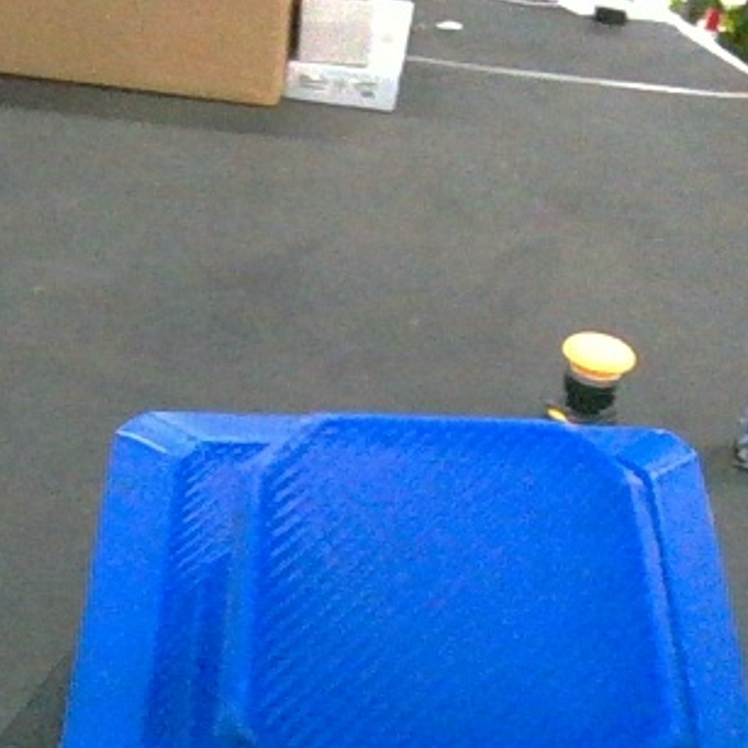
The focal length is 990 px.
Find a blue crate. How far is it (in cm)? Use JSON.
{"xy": [410, 722], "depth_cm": 6.2}
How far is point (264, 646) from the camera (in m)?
0.063
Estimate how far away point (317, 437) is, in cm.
7.2
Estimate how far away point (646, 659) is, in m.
0.065
